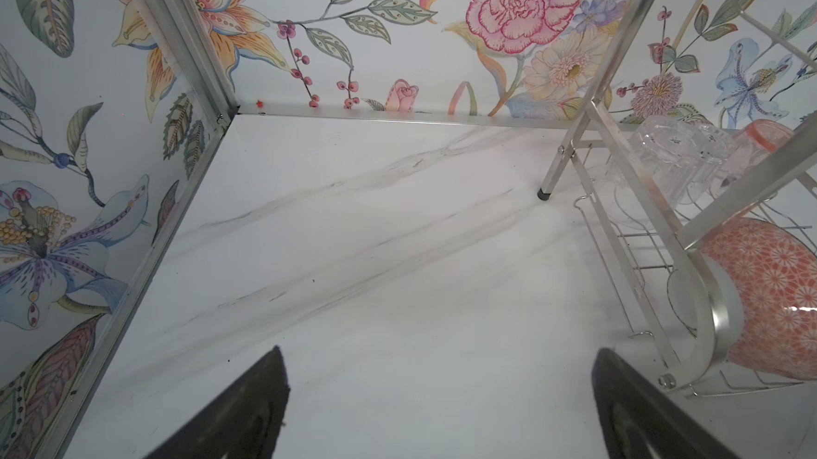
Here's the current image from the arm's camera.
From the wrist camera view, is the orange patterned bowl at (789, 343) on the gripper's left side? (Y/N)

N.

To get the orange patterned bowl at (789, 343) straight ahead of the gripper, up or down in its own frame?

Down.

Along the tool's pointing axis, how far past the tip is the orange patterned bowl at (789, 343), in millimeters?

82 millimeters.

